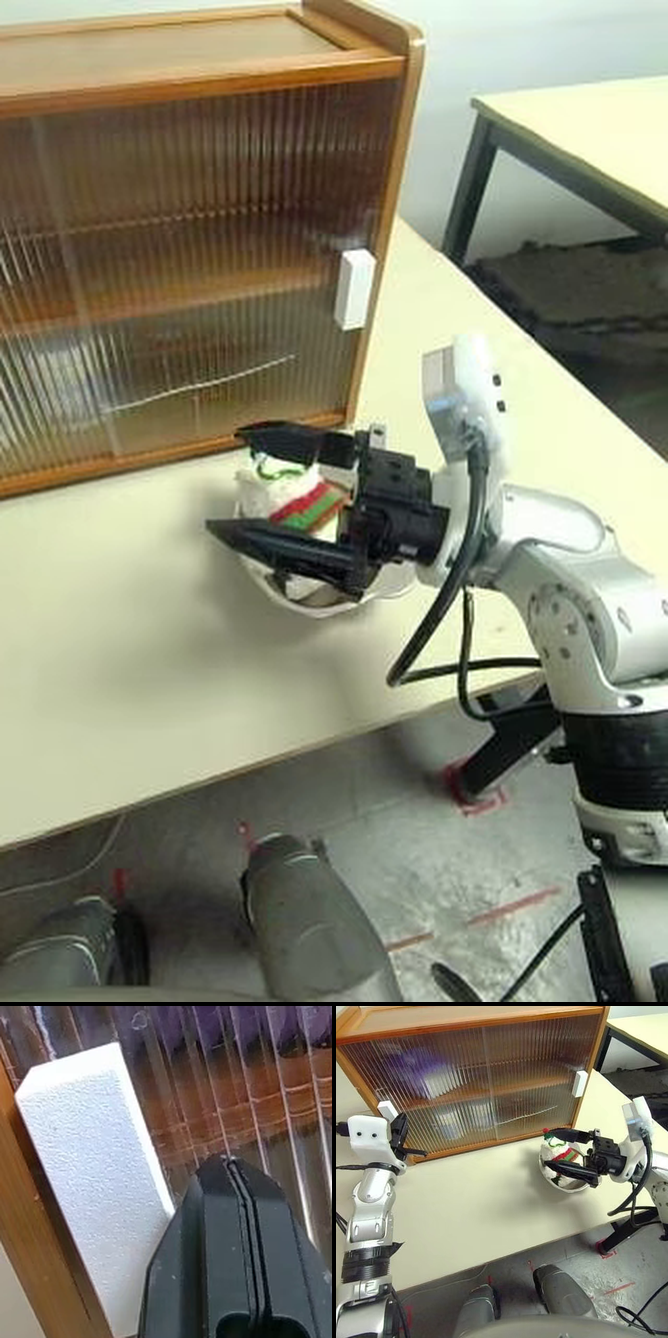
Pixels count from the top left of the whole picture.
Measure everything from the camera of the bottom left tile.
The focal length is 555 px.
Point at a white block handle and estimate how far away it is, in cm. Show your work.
Location: (94, 1172)
Opposite edges: (60, 1209), (162, 1173)
Apparent size = sqrt((162 - 60)^2 + (1209 - 1173)^2) = 108 px
Actual size ≈ 1.9 cm
Depth = focal length * actual size / apparent size = 555 * 1.9 / 108 = 9.8 cm
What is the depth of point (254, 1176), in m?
0.102
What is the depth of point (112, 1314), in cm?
10.0
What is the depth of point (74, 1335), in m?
0.110
